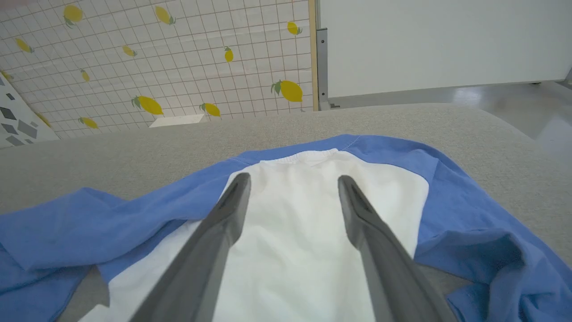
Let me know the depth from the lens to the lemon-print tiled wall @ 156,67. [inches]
31.2 inches

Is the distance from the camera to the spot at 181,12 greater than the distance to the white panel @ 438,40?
Nope

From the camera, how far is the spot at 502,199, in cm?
20.1 centimeters

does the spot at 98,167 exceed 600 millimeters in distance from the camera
Nope

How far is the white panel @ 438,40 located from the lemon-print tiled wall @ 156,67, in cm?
109.4 centimeters

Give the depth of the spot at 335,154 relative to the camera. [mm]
238 millimeters

